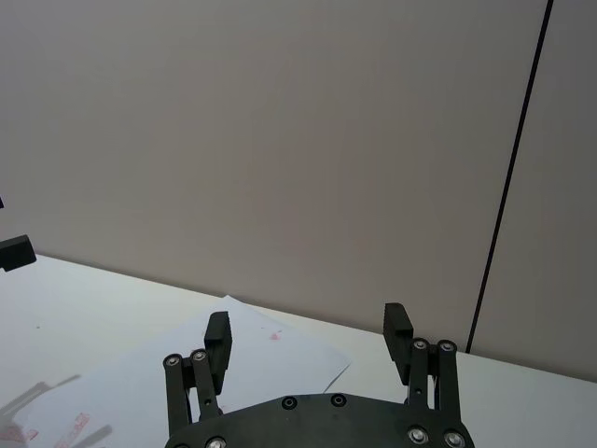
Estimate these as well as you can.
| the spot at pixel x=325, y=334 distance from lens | 47.0 cm |
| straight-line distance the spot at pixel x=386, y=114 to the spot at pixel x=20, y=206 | 62.0 cm |
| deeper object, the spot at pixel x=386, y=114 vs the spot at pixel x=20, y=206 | the spot at pixel x=20, y=206 |
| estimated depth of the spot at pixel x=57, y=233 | 61.5 cm |
